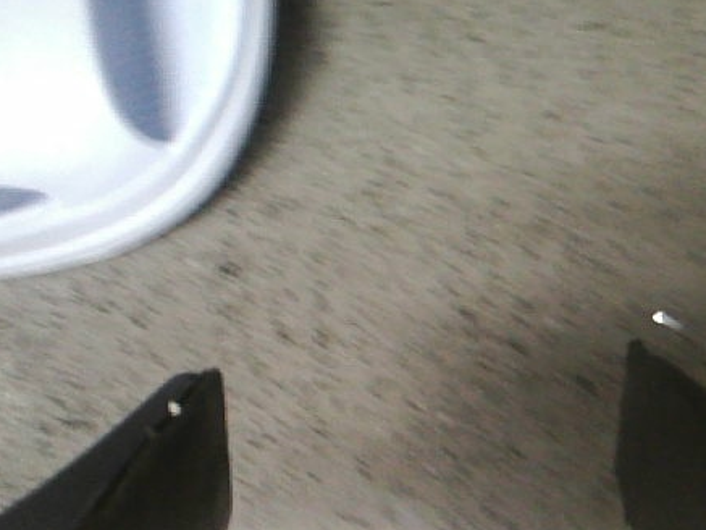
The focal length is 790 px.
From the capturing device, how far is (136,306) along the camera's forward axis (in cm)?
24.4

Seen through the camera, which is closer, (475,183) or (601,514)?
(601,514)

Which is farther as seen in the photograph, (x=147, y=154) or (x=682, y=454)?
(x=147, y=154)

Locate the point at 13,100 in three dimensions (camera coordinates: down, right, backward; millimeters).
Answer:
(-44, -90, -218)

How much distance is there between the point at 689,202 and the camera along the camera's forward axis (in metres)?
0.20

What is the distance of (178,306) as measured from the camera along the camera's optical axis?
0.24 meters

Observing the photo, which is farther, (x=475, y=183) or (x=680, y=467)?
(x=475, y=183)

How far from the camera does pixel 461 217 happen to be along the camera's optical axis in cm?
22.1

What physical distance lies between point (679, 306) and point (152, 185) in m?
0.14

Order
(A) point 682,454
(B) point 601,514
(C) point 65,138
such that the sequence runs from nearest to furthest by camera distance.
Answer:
1. (A) point 682,454
2. (B) point 601,514
3. (C) point 65,138

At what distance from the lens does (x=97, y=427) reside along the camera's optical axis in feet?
0.79

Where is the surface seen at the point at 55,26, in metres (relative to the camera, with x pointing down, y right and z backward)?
(-0.065, -0.081, -0.219)

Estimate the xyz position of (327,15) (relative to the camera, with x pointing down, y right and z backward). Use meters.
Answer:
(-0.079, -0.008, -0.247)

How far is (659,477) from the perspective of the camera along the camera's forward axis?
100 mm

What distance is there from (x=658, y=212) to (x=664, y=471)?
0.402 ft

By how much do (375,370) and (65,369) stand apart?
95 mm

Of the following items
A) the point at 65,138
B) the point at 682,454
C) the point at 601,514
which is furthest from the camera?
the point at 65,138

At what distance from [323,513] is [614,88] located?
139 millimetres

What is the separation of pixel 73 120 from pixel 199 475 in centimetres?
14.1

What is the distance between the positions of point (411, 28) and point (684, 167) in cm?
9.0

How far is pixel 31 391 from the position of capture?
0.25 meters

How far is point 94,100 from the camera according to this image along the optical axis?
0.713 ft

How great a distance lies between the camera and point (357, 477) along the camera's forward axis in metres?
0.21
